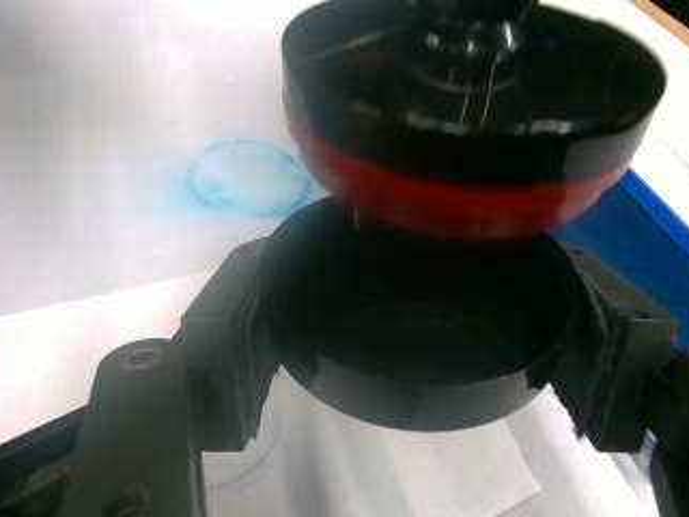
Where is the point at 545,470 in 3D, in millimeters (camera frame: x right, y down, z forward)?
(60, 64, 137)

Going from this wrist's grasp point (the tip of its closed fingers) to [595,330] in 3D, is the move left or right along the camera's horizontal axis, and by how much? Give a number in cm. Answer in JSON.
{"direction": "right", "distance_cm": 2.8}

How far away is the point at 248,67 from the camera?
0.787 ft

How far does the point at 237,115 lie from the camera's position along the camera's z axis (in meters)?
0.215

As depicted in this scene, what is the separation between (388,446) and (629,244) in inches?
5.10

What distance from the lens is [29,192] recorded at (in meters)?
0.170

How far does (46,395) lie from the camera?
12.9cm

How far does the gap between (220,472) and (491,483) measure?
76 mm

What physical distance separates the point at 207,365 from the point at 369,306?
4.8cm

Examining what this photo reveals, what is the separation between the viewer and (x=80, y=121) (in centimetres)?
19.6

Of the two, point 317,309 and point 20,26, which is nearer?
point 317,309

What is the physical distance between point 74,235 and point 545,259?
14.9 centimetres

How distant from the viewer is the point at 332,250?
11.7 cm

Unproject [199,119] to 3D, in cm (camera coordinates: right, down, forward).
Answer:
(-6.4, -6.1, 20.9)

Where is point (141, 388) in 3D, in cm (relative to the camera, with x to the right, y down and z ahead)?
(-2.7, 1.7, 6.2)

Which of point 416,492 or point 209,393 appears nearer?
point 209,393

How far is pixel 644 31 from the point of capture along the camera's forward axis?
0.375 metres

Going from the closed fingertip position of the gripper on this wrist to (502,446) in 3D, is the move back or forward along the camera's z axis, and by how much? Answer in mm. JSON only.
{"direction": "forward", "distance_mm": 27}

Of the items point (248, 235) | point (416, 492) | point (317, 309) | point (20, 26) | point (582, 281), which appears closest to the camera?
point (582, 281)

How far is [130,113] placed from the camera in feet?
0.671

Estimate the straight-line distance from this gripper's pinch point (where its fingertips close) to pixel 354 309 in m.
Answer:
0.013

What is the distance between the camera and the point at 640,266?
17.8cm

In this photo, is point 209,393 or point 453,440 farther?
point 453,440

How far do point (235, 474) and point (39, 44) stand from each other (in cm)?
21.5

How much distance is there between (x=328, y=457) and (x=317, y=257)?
58 millimetres

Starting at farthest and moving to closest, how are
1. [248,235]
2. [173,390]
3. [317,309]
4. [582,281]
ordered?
[248,235], [317,309], [582,281], [173,390]

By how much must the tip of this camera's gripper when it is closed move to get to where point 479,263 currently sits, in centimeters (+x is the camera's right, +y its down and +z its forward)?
(1.9, -0.5, 0.2)
